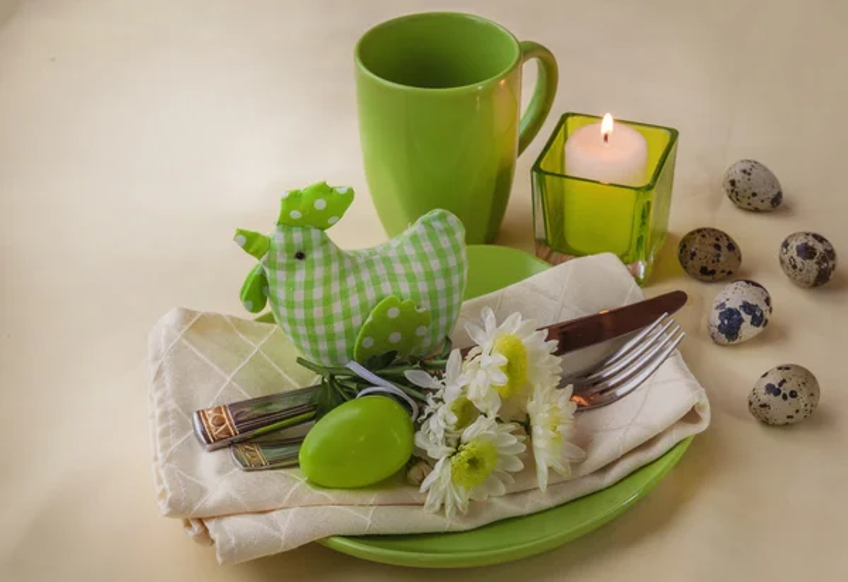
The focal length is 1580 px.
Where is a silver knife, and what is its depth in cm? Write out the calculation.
Location: (304, 410)
Endpoints: (198, 431), (686, 300)
Size in the image = √((686 - 198)² + (431 - 300)²) = 505 px
Real size ≈ 21.9 cm
Depth = focal length · real size / size in the image = 1580 · 21.9 / 505 = 68.5 cm
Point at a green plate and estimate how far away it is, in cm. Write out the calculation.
Location: (515, 529)
Endpoints: (484, 565), (546, 263)
Size in the image = √((546 - 484)² + (565 - 263)²) = 308 px
Real size ≈ 12.7 cm
Depth = focal length · real size / size in the image = 1580 · 12.7 / 308 = 65.1 cm
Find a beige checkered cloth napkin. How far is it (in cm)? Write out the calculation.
Location: (383, 509)
Endpoints: (154, 454), (701, 390)
Size in the image = √((701 - 154)² + (454 - 390)²) = 551 px
Real size ≈ 23.5 cm
Depth = focal length · real size / size in the image = 1580 · 23.5 / 551 = 67.4 cm
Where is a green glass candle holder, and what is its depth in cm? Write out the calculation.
Location: (602, 202)
Endpoints: (533, 211), (670, 194)
Size in the image = √((670 - 533)² + (211 - 194)²) = 138 px
Real size ≈ 7.0 cm
Depth = focal length · real size / size in the image = 1580 · 7.0 / 138 = 80.1 cm
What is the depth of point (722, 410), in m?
0.729
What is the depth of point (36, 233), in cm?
87.2
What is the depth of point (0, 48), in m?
1.057
